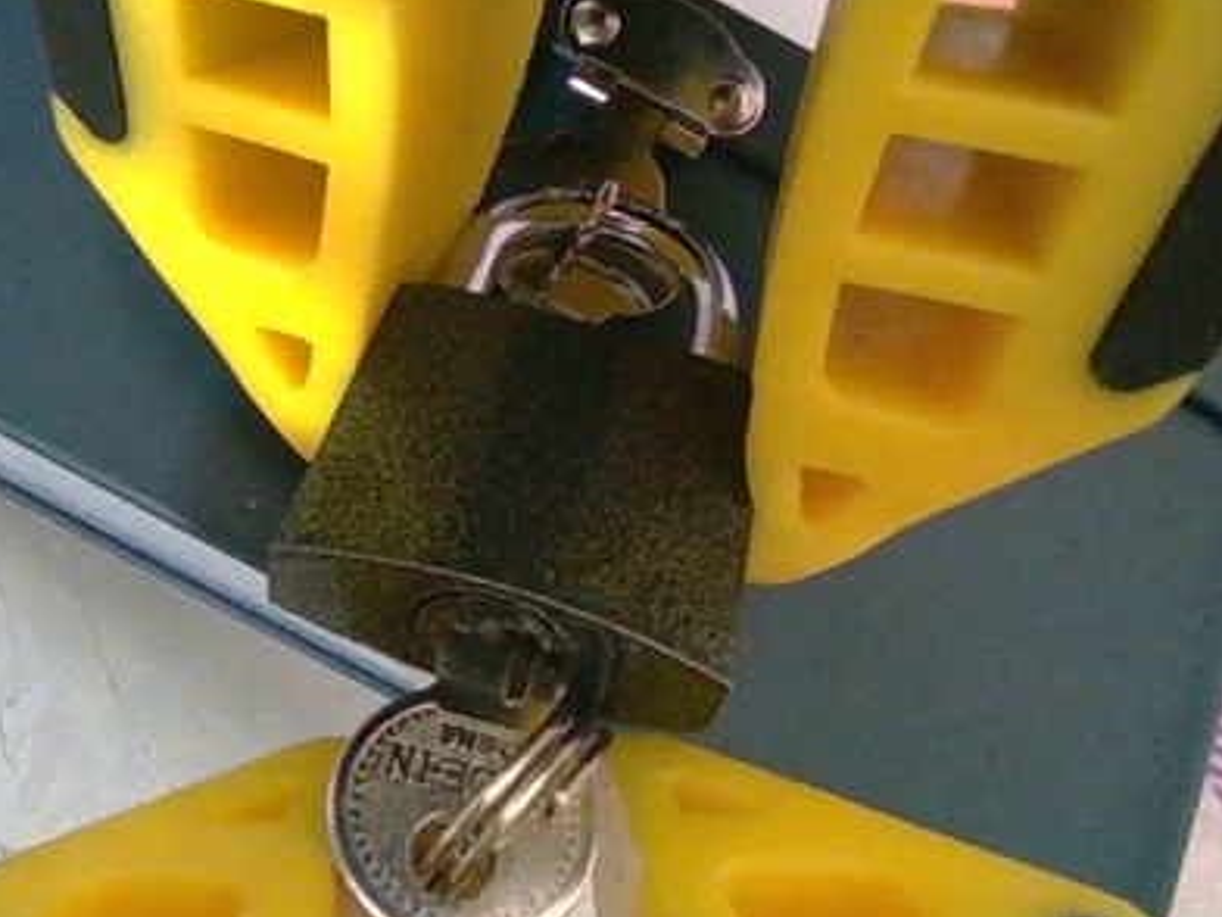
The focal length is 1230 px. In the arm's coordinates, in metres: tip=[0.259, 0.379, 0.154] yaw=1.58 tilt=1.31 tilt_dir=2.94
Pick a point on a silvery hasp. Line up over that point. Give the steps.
Silvery hasp: pixel (665, 67)
Where the gripper would land: (485, 800)
Gap right in the picture ≈ 0.002 m
Gap up in the picture ≈ 0.064 m
Picture right, in the arm's axes = (cos(yaw), sin(yaw)) = (cos(1.58), sin(1.58)) = (-0.009, 1.000)
Picture up, in the arm's axes = (-sin(yaw), cos(yaw)) = (-1.000, -0.009)
Move = gap right · picture right + gap up · picture up = 0.002 · (-0.009, 1.000) + 0.064 · (-1.000, -0.009) = (-0.064, 0.001) m
Goal = tip + move = (0.259, 0.379) + (-0.064, 0.001) = (0.195, 0.380) m
Length of the move = √((-0.064)² + 0.001²) = 0.064 m
Lined up before the move (within 0.02 m)? 0.064 ≥ 0.02, so no
